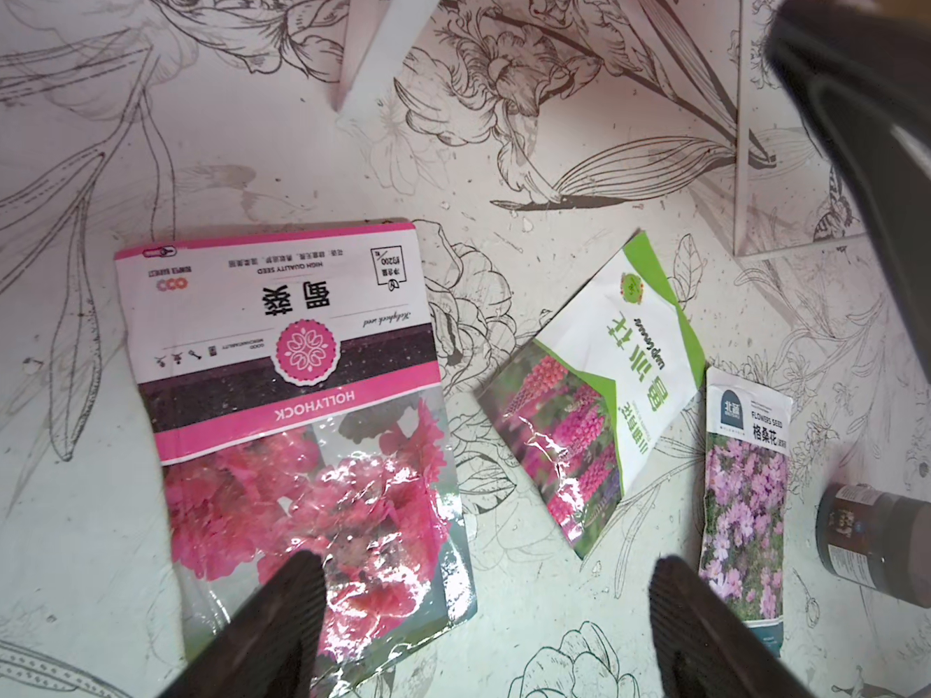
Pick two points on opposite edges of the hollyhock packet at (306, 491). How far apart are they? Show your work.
Physical size ≈ 17.2 cm
Opposite edges: (262, 236), (341, 694)
Size in pixels = √((341 - 262)² + (694 - 236)²) = 465 px
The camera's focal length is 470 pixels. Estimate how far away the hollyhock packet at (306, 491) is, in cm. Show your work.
Distance from the camera = focal length × physical size / size in pixels = 470 × 17.2 / 465 = 17.4 cm
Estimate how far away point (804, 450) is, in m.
0.378
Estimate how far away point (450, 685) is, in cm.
21.4
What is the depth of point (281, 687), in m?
0.081
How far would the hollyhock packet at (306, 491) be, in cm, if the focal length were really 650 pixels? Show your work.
Distance from the camera = focal length × physical size / size in pixels = 650 × 17.2 / 465 = 24.0 cm
